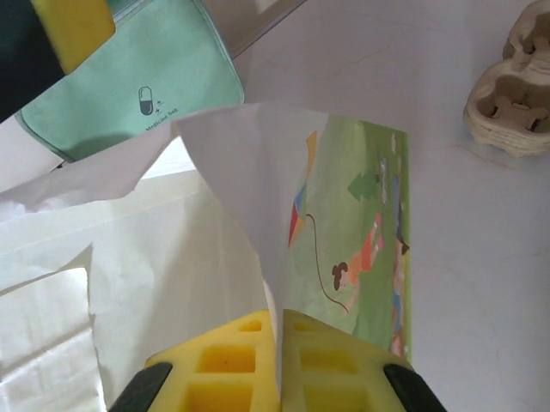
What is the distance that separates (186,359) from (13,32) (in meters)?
0.139

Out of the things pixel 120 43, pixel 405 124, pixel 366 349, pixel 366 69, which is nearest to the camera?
pixel 366 349

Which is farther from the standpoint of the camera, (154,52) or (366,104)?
(366,104)

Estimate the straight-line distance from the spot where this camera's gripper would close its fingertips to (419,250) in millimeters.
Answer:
351

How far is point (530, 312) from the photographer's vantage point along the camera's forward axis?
0.345 metres

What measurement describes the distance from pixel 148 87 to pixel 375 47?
363 millimetres

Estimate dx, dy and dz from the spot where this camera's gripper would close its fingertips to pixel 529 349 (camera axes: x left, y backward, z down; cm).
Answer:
(-25.4, -23.9, 10.9)

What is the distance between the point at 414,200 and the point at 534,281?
0.149 metres

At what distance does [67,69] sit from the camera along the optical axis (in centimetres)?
14.5

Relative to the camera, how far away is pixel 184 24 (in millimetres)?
398

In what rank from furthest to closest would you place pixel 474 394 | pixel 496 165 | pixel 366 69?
pixel 366 69, pixel 496 165, pixel 474 394

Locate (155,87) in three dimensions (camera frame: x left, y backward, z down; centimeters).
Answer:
(15.2, -43.6, -15.3)

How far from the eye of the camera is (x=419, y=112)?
0.476 meters

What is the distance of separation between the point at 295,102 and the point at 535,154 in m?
0.332

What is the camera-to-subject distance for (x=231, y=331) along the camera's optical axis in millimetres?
77

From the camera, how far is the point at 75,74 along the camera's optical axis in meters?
0.371

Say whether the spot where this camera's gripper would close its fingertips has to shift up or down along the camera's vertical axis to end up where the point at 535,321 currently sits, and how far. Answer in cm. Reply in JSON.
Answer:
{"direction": "down", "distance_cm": 8.4}

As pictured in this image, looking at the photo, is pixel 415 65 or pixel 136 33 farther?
pixel 415 65

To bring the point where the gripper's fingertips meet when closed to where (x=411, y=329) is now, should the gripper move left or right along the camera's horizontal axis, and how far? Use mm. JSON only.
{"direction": "right", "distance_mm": 149}

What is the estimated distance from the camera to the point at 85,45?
149 millimetres

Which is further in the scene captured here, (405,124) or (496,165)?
(405,124)

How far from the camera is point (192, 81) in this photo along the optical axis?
0.459 meters

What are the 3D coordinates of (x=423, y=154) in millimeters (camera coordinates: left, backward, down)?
(-200, -449, -69)

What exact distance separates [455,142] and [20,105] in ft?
1.517

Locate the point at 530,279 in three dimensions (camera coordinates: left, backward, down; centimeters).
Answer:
(-27.5, -35.7, 7.8)

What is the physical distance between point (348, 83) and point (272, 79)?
130 millimetres

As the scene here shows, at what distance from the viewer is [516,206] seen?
391 millimetres
